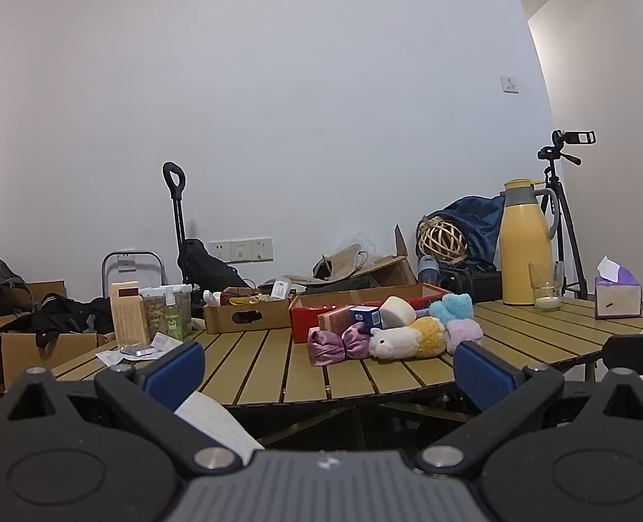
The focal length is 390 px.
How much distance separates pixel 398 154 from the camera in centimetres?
155.1

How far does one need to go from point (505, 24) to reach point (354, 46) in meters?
0.839

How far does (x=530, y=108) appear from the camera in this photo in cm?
157.4

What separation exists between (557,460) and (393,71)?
1.754 m

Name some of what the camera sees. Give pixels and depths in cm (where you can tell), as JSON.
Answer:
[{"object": "white foam roll", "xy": [398, 311], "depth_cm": 62.4}, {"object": "lilac plush", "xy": [463, 332]}, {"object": "red box", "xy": [303, 320]}, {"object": "yellow thermos", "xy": [526, 245], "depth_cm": 84.1}, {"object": "blue plush", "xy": [453, 306], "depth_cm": 64.8}, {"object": "cardboard tray", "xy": [246, 316], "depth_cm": 92.5}]

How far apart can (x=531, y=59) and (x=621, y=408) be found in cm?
208.4

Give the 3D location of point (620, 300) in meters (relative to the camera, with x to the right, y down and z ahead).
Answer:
(0.555, 0.080, 0.566)

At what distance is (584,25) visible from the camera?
2076 millimetres

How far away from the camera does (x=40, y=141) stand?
147.3cm

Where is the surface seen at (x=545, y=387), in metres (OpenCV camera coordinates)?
(0.055, 0.032, 0.081)

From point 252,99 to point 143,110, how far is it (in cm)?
49.5

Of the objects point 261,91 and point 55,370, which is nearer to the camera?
point 55,370

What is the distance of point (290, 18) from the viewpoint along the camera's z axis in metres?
1.531

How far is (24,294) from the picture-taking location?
52.79 inches

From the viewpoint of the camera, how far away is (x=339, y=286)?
1045 millimetres

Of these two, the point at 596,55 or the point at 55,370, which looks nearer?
the point at 55,370

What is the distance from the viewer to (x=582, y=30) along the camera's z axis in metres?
2.122

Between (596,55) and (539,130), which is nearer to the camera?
(539,130)
